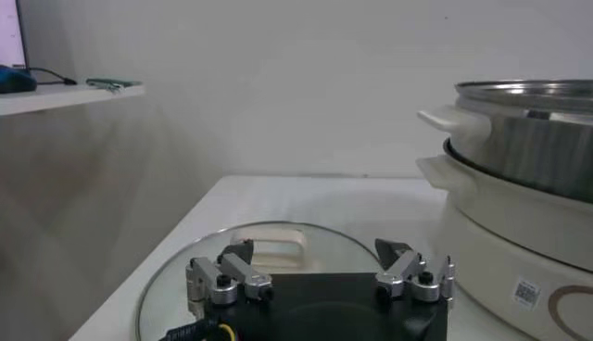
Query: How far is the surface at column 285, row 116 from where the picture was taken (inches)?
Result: Roughly 26.3 in.
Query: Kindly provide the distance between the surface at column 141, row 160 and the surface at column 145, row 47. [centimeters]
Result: Close to 26.2 cm.
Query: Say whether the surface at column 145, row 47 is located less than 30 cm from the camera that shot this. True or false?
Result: false
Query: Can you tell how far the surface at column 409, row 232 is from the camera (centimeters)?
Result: About 46.8 cm from the camera.
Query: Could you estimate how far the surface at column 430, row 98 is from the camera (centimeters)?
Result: The surface at column 430, row 98 sits about 62.3 cm away.
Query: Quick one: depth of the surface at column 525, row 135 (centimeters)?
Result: Its depth is about 24.0 cm.
